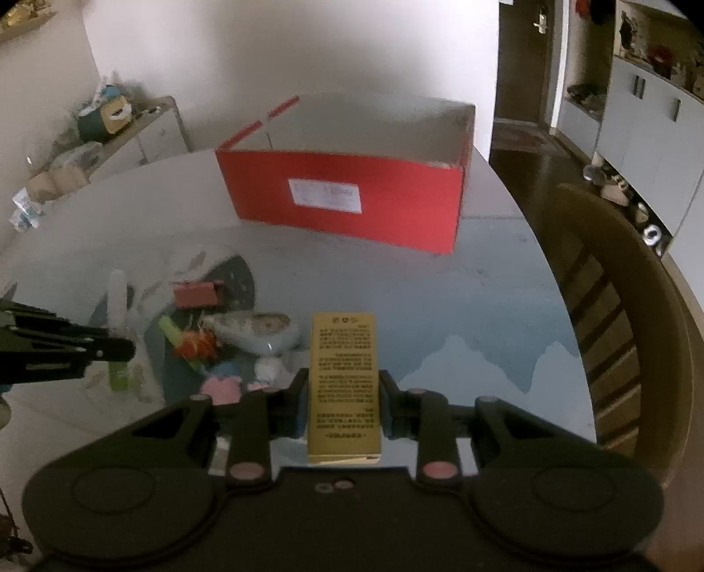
Q: farther from camera: the spot at (373, 368) than the spot at (561, 161)? Write 1 for yes and 0 for no.
A: 0
Q: Quick one: depth of the spot at (169, 542)? Report lengths in cm. Just the number.
A: 3.6
Q: From where this photo was taken, how far away is the spot at (284, 423)? Report lengths in cm. Just the number.
A: 10.4
Q: For the spot at (174, 359) and the spot at (604, 329), which is farther from the camera?
A: spot at (604, 329)
Q: How far from the spot at (604, 329) is the spot at (334, 401)? Report lengths in cm. Just the number.
A: 41.2
Q: Estimate how far the spot at (284, 423) lies from the spot at (169, 542) in the physical scene. Report lengths in cm. Just the number.
A: 6.8
Q: Does the spot at (334, 401) fall at a range of less than 6 cm from the camera? Write 1 for yes and 0 for no.
A: 0
Q: How far is the spot at (174, 359) to the spot at (373, 368)? Report lengths in cm. Just the number.
A: 22.2
